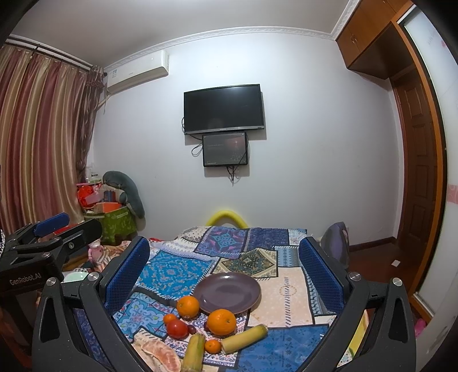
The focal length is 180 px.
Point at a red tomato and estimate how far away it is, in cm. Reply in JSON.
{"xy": [177, 330], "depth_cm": 28.5}
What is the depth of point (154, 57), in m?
1.42
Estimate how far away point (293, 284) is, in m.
0.47
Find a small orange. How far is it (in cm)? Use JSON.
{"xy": [188, 306], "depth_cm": 35.9}
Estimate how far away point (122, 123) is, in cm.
171.2
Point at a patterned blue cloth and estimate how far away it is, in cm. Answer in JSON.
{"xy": [223, 242], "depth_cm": 81.5}
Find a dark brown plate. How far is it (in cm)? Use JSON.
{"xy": [234, 292], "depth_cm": 46.4}
